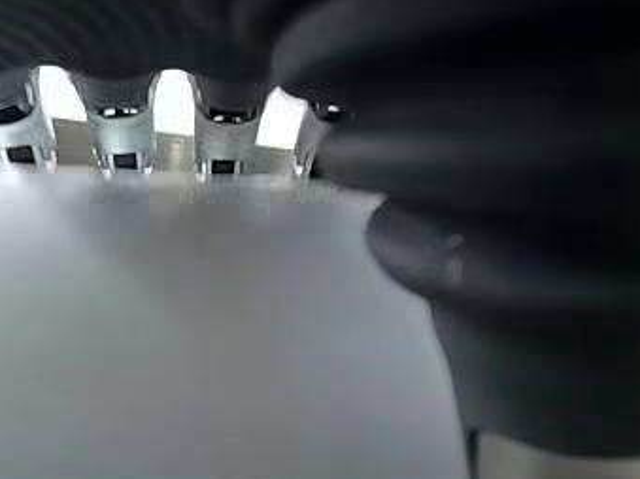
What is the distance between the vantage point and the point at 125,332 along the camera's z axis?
0.09 m

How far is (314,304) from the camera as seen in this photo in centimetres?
10.8

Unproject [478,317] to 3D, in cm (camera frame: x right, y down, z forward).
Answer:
(1.5, 0.8, 6.1)

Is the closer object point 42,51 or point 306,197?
point 42,51

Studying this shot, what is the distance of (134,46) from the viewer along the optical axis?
0.261 feet

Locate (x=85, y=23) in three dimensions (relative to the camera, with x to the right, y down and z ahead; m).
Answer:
(-0.029, -0.026, 0.075)

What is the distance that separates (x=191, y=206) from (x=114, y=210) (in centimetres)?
1.4

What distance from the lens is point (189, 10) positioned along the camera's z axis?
7.0cm

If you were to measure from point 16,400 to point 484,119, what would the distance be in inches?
3.08

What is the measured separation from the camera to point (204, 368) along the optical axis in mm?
97

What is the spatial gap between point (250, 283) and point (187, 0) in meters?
0.05

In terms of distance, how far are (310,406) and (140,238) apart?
43 mm

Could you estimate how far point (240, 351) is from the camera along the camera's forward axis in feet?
0.33

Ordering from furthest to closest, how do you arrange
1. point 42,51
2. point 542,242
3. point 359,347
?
point 359,347, point 42,51, point 542,242

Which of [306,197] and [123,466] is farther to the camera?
[306,197]

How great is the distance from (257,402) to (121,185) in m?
0.05

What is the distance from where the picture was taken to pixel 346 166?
67 millimetres

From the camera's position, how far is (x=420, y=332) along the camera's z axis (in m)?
0.11

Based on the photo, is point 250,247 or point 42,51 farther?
point 250,247

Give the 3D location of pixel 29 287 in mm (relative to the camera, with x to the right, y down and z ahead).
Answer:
(-48, 7, 93)

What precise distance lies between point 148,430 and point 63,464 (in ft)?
0.05

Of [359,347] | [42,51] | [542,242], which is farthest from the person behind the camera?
[359,347]

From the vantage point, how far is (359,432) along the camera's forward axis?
10.2cm
